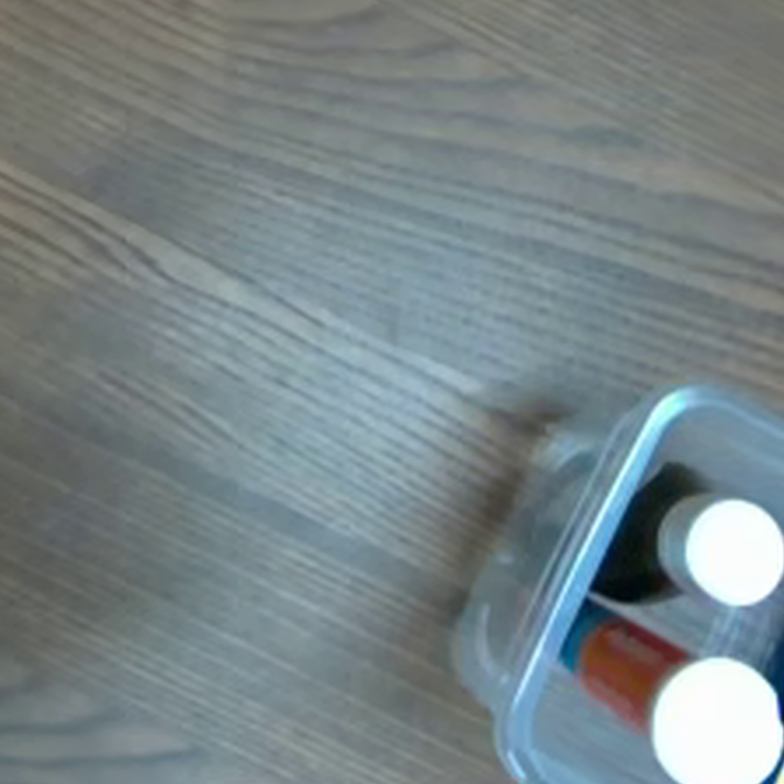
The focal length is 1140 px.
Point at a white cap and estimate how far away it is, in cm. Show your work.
Pixel: (733, 551)
Edges: (693, 518), (773, 586)
Apparent size = √((773 − 693)² + (586 − 518)²) = 105 px
Actual size ≈ 3.0 cm
Depth = focal length × actual size / apparent size = 1140 × 3.0 / 105 = 32.6 cm
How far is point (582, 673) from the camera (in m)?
0.356
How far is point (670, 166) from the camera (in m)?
0.456
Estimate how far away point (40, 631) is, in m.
0.407
